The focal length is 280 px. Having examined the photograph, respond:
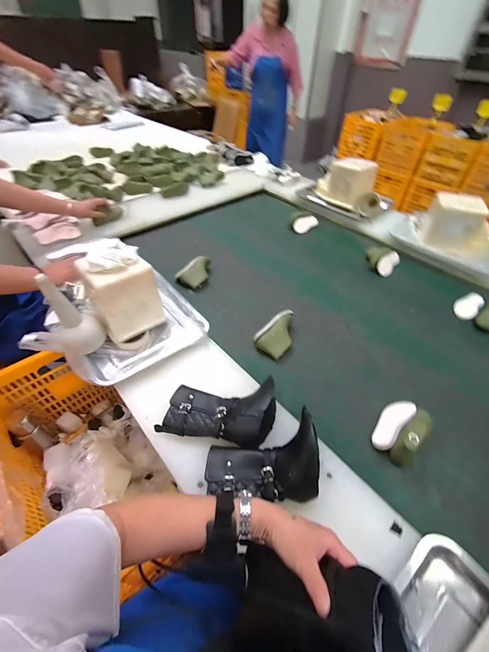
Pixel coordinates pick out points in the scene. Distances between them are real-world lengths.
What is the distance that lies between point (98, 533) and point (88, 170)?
1.664 m

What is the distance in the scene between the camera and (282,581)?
0.326 m

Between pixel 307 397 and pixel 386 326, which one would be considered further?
pixel 386 326

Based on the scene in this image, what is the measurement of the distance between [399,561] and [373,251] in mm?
926

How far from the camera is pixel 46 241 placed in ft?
3.283

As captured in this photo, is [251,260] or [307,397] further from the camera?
[251,260]

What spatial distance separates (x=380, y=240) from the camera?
114.2 cm

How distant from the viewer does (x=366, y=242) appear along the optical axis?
1.188 metres

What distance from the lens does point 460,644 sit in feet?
1.179

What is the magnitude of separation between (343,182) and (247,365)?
99.5 cm

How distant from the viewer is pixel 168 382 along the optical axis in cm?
62.7

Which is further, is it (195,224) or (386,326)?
(195,224)

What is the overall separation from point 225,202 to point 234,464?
1.259 meters

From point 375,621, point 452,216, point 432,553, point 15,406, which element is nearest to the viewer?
point 375,621

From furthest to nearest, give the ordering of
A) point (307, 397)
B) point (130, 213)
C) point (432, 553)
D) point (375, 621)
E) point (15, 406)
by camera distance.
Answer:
point (130, 213), point (15, 406), point (307, 397), point (432, 553), point (375, 621)

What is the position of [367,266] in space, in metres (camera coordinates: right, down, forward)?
(0.450, -0.217, 1.038)

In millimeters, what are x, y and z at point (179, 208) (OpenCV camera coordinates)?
(-299, -538, 1298)

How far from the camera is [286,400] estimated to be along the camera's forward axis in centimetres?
65.2

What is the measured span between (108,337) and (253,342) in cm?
35.9

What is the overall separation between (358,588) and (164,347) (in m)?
0.542

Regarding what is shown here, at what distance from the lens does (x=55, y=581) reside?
20.7 centimetres

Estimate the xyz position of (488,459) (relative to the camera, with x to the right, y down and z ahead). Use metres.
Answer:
(0.490, 0.269, 0.569)

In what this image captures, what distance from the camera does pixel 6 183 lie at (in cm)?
86.8
